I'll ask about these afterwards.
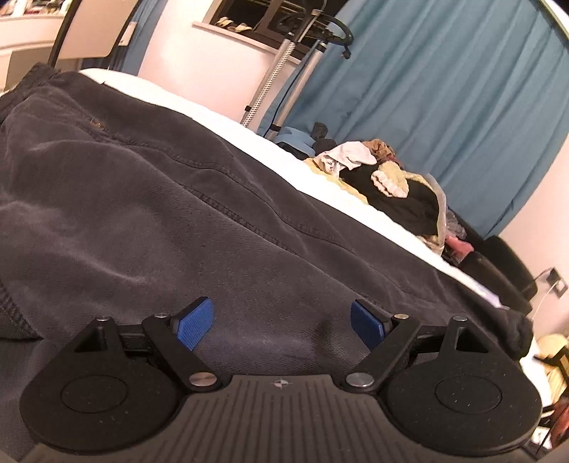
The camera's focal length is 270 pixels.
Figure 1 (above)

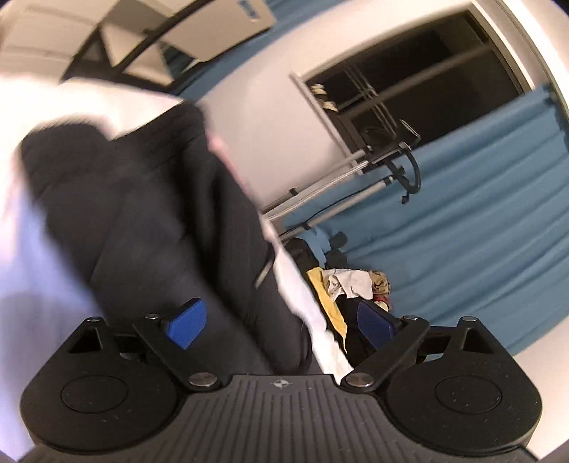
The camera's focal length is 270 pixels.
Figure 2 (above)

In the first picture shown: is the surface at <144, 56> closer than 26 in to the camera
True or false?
False.

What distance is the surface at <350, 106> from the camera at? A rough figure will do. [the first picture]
49 in.

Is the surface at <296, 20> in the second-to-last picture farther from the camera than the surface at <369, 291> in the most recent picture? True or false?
False.

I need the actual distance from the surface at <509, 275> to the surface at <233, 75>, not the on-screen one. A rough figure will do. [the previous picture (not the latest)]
77 in.

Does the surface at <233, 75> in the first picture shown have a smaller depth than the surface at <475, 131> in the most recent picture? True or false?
False.

